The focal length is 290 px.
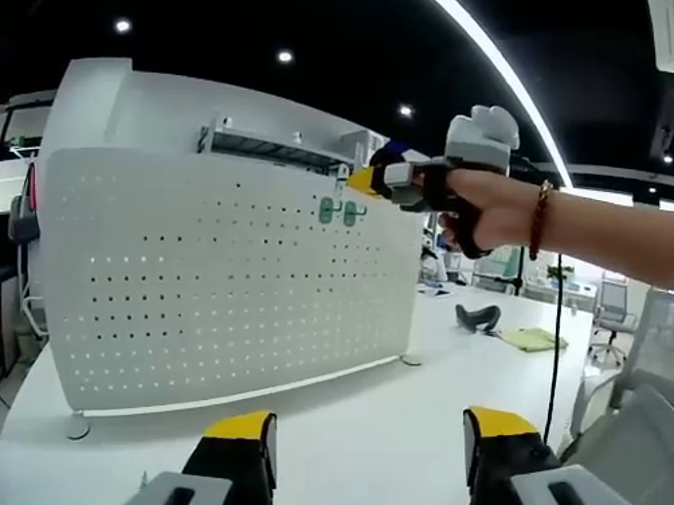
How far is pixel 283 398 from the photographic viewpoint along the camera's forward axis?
428 millimetres

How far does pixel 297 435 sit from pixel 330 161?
282.2 centimetres

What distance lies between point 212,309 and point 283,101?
3.161 m

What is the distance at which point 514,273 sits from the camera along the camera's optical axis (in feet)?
6.250

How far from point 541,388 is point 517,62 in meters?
3.018

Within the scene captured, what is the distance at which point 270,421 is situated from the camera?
0.312 ft

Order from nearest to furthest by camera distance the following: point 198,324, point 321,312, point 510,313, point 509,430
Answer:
point 509,430 < point 198,324 < point 321,312 < point 510,313

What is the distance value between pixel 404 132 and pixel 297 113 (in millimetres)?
1934

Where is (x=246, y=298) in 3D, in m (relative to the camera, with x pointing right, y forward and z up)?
(-0.136, 0.407, -0.067)

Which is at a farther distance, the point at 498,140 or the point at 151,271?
the point at 151,271

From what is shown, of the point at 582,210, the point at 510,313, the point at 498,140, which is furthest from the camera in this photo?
the point at 510,313

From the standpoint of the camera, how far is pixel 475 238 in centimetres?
24.0

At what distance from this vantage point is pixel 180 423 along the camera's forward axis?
0.309 meters

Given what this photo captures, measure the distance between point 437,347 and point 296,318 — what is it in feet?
1.485

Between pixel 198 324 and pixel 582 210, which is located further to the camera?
pixel 198 324

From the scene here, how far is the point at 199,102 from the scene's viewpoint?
2358 mm

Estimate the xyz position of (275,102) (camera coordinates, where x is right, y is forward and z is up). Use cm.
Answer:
(-72.0, 285.9, 170.1)

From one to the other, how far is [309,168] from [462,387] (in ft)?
9.978

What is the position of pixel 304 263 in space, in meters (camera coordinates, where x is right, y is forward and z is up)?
(-0.054, 0.460, -0.018)

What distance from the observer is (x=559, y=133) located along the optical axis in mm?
2902

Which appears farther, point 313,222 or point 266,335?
point 313,222

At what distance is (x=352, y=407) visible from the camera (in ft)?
1.367

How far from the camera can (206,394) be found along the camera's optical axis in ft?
1.218
